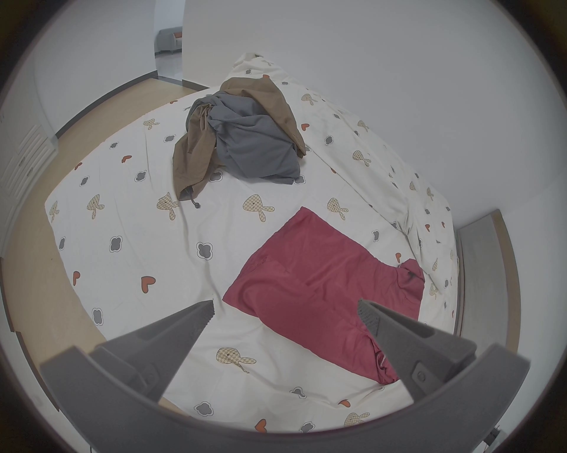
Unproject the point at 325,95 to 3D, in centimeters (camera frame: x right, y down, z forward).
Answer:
(26.2, -80.9, 74.5)

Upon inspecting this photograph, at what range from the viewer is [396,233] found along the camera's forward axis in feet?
1.79

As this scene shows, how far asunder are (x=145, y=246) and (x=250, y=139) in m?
0.36

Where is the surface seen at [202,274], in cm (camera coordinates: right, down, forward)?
(-17.2, 10.0, 29.7)

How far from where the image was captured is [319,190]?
509 mm

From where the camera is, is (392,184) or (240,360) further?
(392,184)

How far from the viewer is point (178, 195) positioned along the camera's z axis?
0.35 metres

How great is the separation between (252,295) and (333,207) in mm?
369

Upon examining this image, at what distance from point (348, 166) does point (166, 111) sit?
0.84m

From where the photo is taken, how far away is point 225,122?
293mm

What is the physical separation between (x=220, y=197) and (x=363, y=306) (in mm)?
407

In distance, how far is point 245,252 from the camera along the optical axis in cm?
36.3

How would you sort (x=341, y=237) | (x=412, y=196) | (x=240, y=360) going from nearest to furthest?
(x=240, y=360)
(x=341, y=237)
(x=412, y=196)

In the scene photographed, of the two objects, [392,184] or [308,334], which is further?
[392,184]

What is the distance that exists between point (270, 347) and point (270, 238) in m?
0.26

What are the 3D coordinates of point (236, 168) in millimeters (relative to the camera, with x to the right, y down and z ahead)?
(-126, -159, 391)

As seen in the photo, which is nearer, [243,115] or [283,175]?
[243,115]

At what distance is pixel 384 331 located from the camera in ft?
0.20

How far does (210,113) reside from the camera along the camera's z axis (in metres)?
0.28

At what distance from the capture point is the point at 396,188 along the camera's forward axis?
20.18 inches

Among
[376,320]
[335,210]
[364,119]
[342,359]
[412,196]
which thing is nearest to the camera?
[376,320]

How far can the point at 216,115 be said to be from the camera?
280 millimetres

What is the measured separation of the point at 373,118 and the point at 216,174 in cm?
92.2
